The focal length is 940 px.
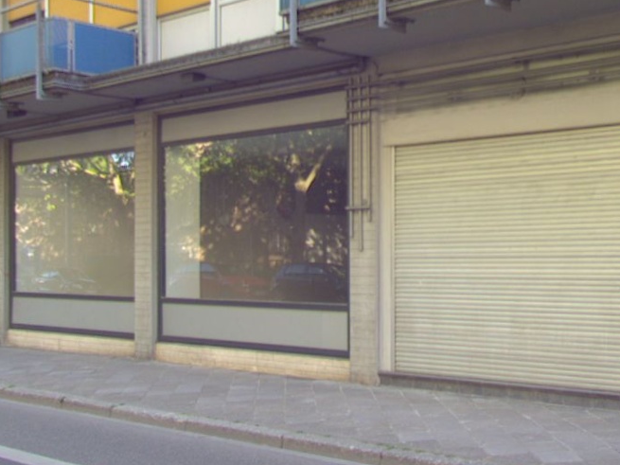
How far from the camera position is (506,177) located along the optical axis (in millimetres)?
9395

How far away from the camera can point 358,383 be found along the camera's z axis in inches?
416

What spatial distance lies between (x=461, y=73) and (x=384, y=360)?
3.12m

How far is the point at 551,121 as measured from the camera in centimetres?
905

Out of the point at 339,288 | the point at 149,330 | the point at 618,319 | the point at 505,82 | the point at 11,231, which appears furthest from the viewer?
the point at 339,288

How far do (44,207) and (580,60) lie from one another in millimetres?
10434

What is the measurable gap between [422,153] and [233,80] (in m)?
2.90

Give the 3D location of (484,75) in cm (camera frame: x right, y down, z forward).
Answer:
(177, -155, 956)

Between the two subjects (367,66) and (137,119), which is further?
(137,119)

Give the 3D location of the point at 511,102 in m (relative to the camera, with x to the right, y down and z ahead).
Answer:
(2.02, -1.25, 9.38)

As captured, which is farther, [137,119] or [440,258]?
[137,119]

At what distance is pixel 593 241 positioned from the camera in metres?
8.79

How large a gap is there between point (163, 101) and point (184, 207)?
154cm

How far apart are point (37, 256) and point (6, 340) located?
1484mm

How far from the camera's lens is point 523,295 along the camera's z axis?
9.25 meters

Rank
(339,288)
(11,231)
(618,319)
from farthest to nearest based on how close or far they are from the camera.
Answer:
(339,288) → (11,231) → (618,319)

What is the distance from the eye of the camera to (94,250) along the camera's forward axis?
17136mm

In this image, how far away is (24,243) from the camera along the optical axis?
52.8 feet

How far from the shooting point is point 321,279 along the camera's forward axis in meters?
21.5

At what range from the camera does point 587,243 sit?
8825mm

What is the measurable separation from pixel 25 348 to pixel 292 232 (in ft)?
23.3

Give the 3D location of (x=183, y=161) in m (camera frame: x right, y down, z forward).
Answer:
(-1.79, -0.98, 13.52)

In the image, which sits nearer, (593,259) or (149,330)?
(593,259)
